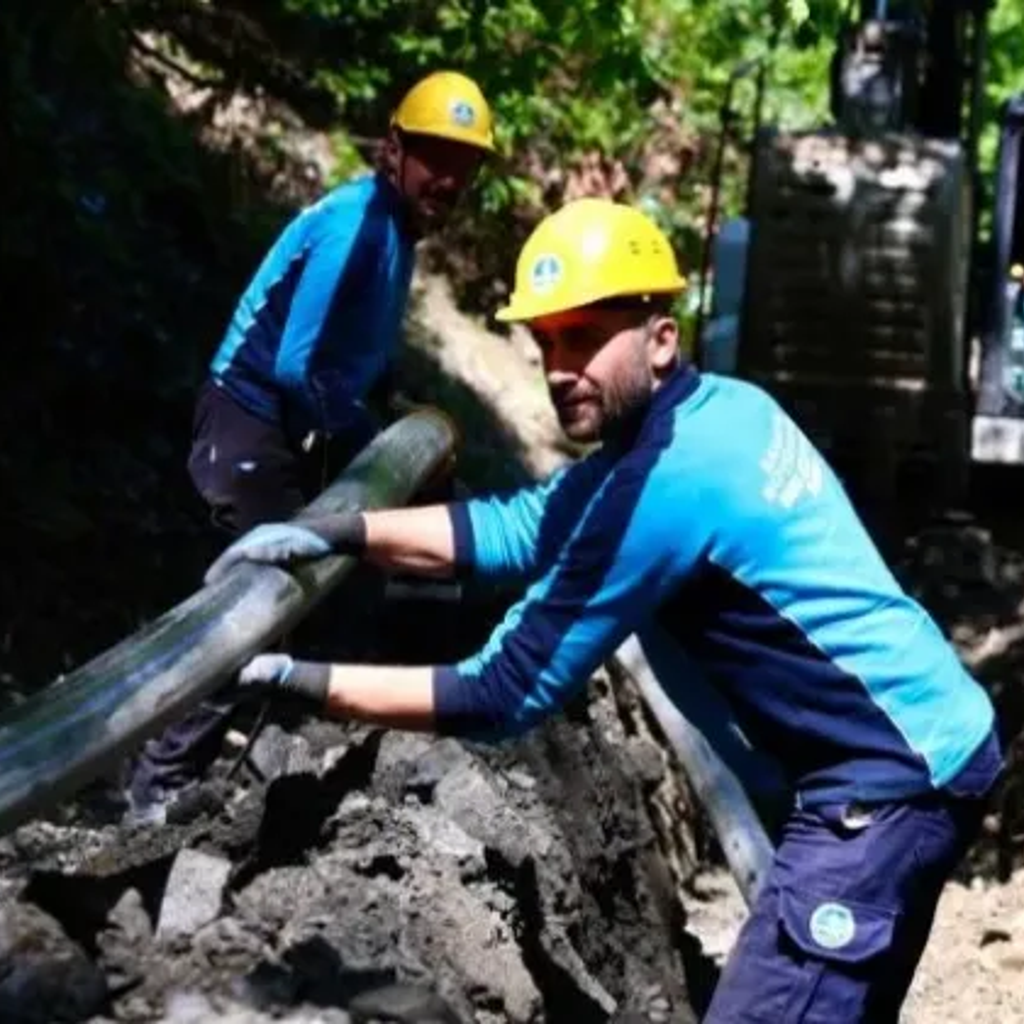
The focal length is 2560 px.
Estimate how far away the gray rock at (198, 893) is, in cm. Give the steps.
Opposite edges: (197, 848), (173, 936)
True size ≈ 15.7 cm
Size in pixels = sqrt((197 - 173)^2 + (936 - 848)^2) = 91 px
Distance from the camera = focal length * true size / size in pixels = 2560 * 15.7 / 91 = 441.7 cm
